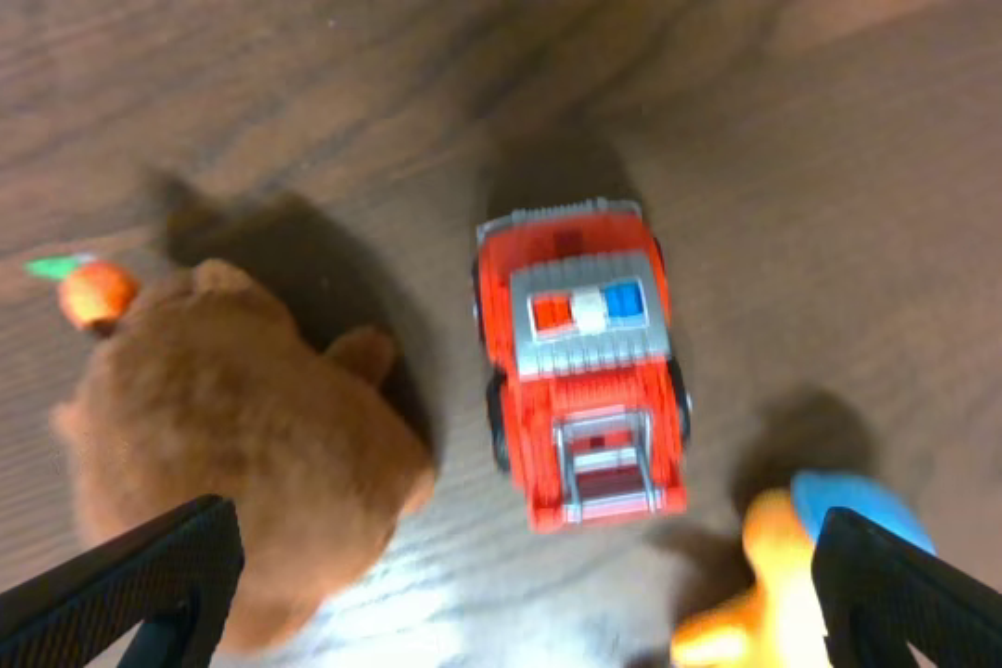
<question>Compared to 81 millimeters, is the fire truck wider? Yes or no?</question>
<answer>No.</answer>
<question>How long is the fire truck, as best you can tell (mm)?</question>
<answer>It measures roughly 95 millimeters.</answer>
